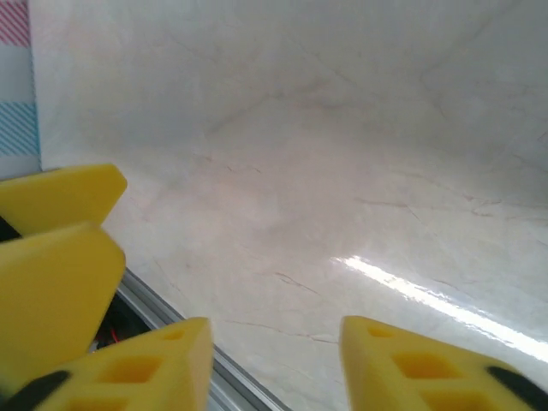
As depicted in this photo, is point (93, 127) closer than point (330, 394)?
No

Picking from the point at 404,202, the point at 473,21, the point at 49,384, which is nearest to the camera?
the point at 49,384

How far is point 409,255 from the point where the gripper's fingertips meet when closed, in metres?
0.093

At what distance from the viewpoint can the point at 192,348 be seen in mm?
74

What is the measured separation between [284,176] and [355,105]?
5.9cm

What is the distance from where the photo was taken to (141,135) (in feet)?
1.011

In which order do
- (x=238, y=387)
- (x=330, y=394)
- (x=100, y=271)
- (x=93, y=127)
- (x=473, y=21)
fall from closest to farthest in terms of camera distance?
(x=100, y=271), (x=473, y=21), (x=330, y=394), (x=238, y=387), (x=93, y=127)

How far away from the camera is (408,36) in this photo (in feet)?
0.475

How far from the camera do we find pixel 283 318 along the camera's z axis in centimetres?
22.0

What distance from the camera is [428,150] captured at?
14.6 centimetres

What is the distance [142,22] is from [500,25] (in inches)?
10.39

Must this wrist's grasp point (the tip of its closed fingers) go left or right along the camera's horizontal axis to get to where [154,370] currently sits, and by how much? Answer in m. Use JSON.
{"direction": "left", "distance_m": 0.026}

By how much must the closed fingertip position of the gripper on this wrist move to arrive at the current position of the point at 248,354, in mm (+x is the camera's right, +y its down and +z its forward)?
(-17, 75, 157)

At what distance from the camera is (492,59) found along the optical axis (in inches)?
4.97

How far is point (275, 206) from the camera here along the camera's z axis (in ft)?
0.692

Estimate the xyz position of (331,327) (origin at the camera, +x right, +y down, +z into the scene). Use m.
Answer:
(0.036, 0.070, 0.195)

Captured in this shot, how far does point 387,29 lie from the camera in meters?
0.150

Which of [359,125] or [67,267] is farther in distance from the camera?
[359,125]

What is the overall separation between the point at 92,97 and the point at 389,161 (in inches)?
13.54

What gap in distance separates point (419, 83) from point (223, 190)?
144 millimetres

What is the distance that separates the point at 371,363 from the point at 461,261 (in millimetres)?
100

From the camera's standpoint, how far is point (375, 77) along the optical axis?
157 mm

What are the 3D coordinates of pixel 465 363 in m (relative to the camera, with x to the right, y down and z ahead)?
(0.037, 0.030, 0.064)

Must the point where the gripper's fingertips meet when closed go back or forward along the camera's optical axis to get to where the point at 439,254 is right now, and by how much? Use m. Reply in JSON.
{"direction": "forward", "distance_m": 0.057}

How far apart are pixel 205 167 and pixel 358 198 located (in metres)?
0.126

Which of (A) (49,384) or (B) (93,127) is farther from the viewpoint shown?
(B) (93,127)

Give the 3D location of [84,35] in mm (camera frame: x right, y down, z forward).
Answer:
(-200, -185, 360)
